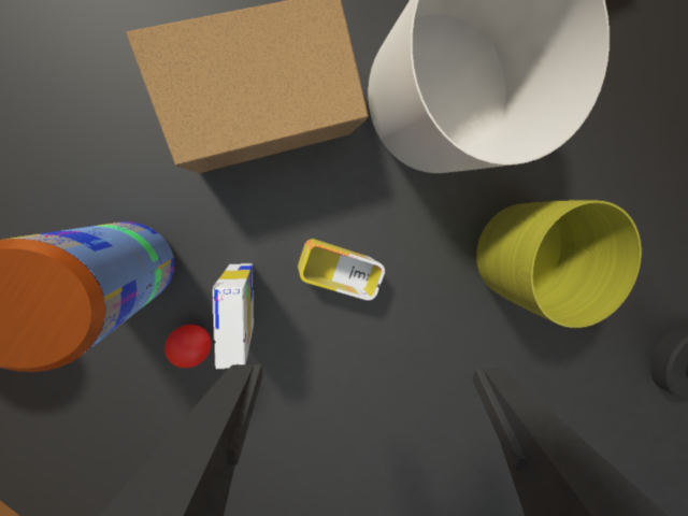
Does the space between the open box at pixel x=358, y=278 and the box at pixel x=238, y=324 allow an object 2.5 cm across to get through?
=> Yes
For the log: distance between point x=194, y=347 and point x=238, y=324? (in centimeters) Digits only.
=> 7.2
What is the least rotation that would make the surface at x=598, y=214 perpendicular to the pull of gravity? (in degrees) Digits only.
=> 89
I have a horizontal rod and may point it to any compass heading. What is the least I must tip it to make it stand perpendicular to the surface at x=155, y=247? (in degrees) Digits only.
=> 0
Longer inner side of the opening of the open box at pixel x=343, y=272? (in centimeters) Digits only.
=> 6.5
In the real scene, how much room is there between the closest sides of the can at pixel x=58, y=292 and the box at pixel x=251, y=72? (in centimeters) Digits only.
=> 5.8
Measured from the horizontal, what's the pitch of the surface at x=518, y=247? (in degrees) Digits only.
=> 89
